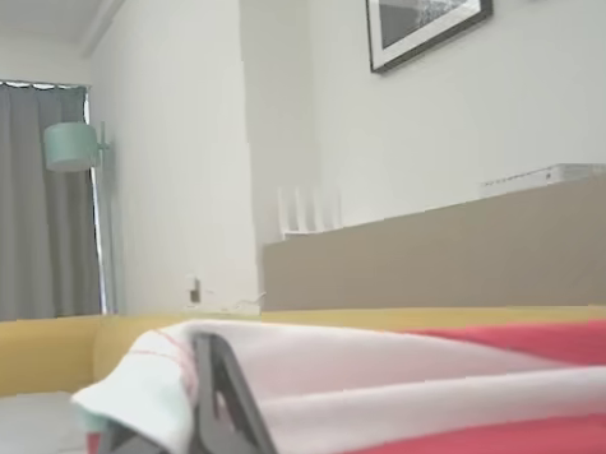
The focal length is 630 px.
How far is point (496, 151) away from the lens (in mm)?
1628

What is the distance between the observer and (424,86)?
1834 mm

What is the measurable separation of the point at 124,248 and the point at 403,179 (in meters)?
1.810

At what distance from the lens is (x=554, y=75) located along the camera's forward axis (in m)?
1.507

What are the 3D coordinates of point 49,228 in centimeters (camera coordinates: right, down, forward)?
(-148.3, -0.2, 351.9)

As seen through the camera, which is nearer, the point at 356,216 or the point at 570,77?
the point at 570,77

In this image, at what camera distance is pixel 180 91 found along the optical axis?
8.377 ft

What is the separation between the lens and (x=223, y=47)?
223.9cm

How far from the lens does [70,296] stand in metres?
3.529

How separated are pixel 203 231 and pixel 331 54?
762 mm

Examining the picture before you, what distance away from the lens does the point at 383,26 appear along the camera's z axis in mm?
1923

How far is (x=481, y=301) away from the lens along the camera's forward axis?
131.7cm

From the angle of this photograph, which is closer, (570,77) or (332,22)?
(570,77)

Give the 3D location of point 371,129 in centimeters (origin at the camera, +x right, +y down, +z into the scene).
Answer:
(19.9, -28.9, 201.0)

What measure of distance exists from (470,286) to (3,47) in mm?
3218

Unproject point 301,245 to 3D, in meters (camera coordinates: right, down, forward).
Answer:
(-0.006, 0.056, 1.850)

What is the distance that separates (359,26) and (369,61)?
0.130 metres

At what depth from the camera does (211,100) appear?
233.0cm

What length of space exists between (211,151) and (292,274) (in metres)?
0.689

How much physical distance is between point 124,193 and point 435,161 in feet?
6.205
